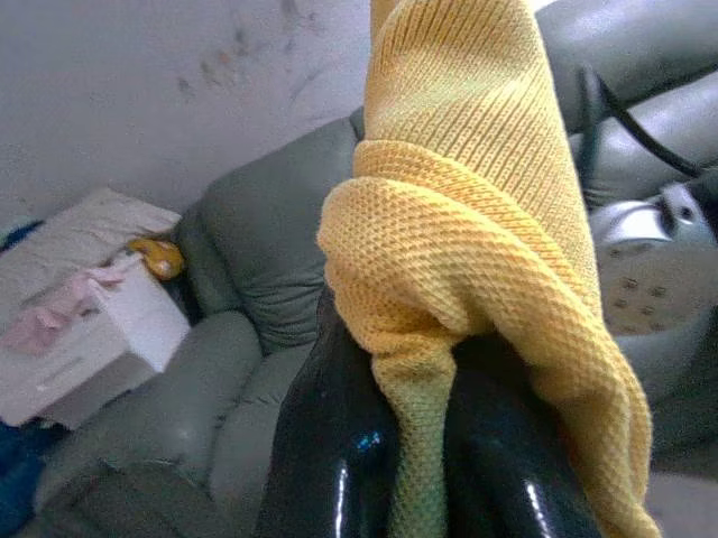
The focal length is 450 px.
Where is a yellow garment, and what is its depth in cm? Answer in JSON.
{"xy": [454, 238], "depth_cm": 5.9}
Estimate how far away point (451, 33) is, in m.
0.085
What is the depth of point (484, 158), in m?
0.071
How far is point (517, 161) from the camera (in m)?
0.073
